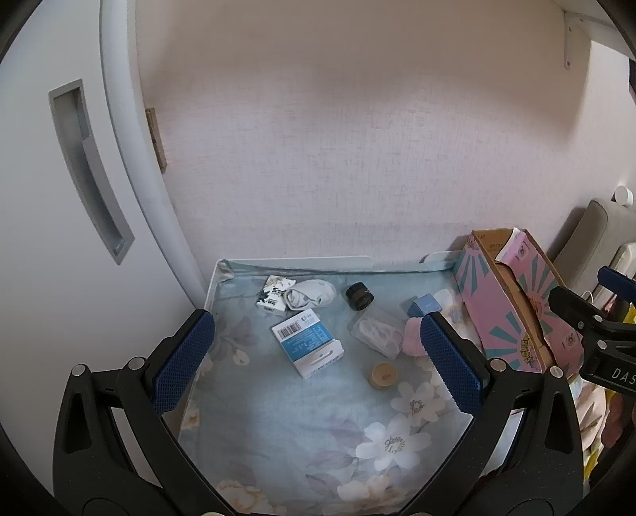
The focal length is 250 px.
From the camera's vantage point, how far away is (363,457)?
0.26 metres

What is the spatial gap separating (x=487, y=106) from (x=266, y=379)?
0.58m

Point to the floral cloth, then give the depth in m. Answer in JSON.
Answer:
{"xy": [298, 417], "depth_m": 0.308}

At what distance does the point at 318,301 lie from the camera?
461mm

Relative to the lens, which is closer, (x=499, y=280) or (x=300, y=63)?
(x=300, y=63)

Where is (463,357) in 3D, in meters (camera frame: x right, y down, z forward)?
(0.053, 0.038, 0.072)

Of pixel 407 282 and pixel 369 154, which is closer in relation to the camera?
pixel 369 154

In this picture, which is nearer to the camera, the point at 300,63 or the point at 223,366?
the point at 300,63

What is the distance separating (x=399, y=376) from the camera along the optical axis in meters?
0.36

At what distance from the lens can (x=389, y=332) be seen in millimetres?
421

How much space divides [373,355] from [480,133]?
0.42 metres

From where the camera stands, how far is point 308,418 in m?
0.31

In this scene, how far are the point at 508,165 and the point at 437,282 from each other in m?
0.30

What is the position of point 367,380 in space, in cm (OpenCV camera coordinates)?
(8.0, 20.5, 35.6)

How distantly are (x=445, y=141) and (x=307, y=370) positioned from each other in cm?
42.3

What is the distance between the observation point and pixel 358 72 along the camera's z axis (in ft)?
0.79

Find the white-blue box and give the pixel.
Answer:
[307,343]

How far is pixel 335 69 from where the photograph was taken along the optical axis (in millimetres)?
238

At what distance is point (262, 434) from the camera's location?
0.28 m
